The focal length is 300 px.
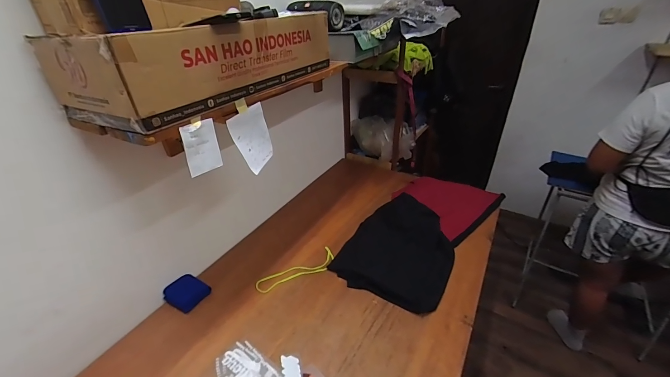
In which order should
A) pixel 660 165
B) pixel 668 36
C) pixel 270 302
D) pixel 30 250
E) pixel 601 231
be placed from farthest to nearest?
pixel 668 36 → pixel 601 231 → pixel 660 165 → pixel 270 302 → pixel 30 250

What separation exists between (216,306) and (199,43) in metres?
0.801

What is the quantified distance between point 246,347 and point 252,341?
0.071ft

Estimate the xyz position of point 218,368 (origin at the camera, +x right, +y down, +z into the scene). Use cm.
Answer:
(-32.4, 50.0, 83.9)

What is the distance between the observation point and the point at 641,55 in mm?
1806

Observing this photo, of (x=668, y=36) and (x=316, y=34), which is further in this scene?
(x=668, y=36)

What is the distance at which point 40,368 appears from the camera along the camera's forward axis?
2.551 ft

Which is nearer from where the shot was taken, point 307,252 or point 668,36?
point 307,252

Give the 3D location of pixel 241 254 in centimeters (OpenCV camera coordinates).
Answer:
(-37.3, 26.2, 119.8)

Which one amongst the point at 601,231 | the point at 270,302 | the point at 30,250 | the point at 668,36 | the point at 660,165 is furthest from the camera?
the point at 668,36

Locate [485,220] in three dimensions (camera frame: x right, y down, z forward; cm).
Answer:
(63.4, 13.6, 126.7)

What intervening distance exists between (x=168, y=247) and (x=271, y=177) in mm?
557

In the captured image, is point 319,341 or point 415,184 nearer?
point 319,341

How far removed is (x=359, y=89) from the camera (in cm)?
180.0

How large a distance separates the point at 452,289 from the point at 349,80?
1191 millimetres

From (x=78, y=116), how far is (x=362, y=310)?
89.2cm

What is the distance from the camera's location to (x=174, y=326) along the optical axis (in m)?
0.941

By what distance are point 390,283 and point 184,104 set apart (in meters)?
0.849

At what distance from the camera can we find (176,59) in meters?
0.544

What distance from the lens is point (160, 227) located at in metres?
1.012

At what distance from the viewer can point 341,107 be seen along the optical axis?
1.725m

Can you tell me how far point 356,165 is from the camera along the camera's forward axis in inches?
72.82

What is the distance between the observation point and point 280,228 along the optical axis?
1.365m
